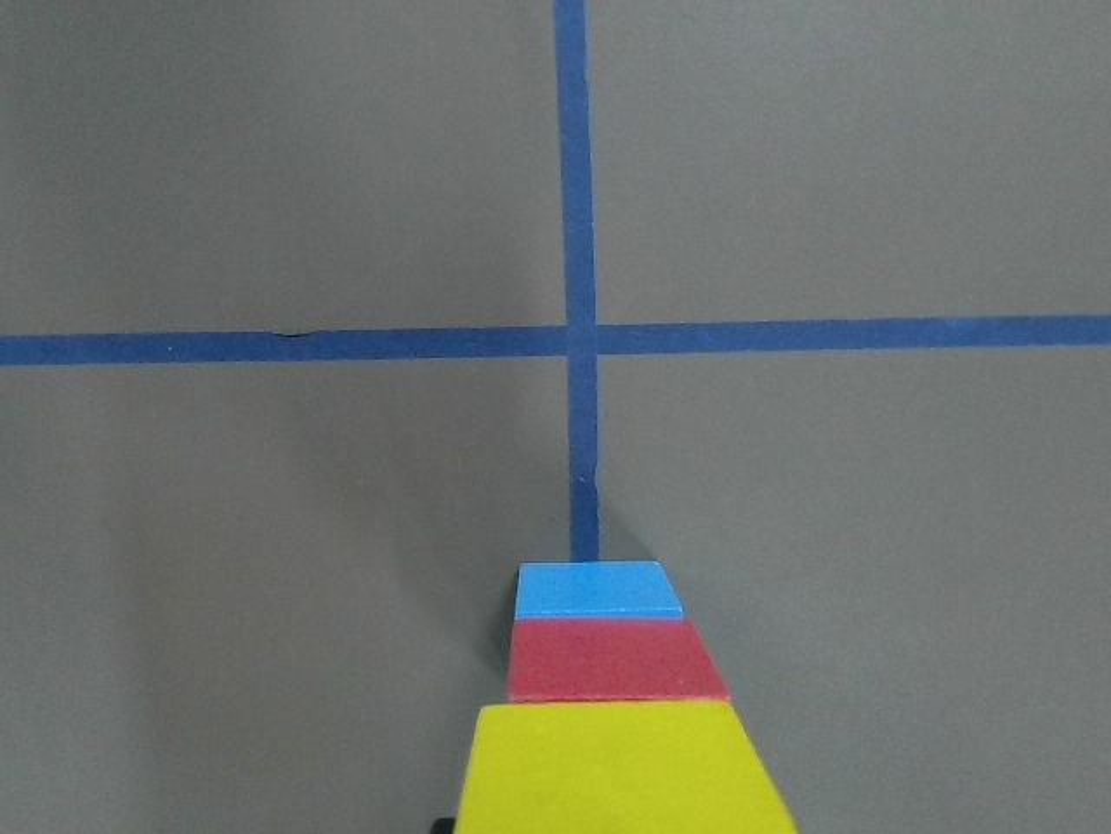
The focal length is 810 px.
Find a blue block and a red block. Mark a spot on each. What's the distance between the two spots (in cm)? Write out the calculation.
Blue block: pixel (552, 589), depth ≈ 25.2 cm
Red block: pixel (565, 659), depth ≈ 20.8 cm
Gap across the image ≈ 0.9 cm
Depth gap = 25.2 - 20.8 = 4.4 cm
Distance = sqrt(gap across the image^2 + depth gap^2) = sqrt(0.9^2 + 4.4^2) = 4.5 cm
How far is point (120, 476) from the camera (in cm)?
27.8
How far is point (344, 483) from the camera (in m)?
0.28
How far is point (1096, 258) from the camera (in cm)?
27.0
